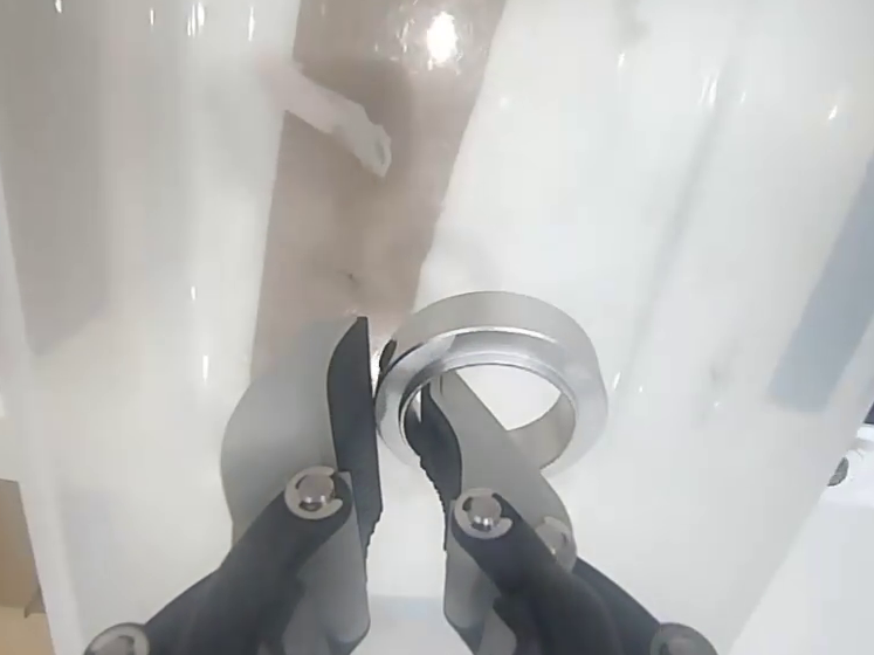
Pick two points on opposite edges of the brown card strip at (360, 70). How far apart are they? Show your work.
Physical size ≈ 6.1 cm
Edge pixels: (294, 58), (477, 93)
Size in the image = √((477 − 294)² + (93 − 58)²) = 186 px
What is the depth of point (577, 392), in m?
0.122
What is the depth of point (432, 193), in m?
0.200
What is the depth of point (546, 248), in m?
0.208
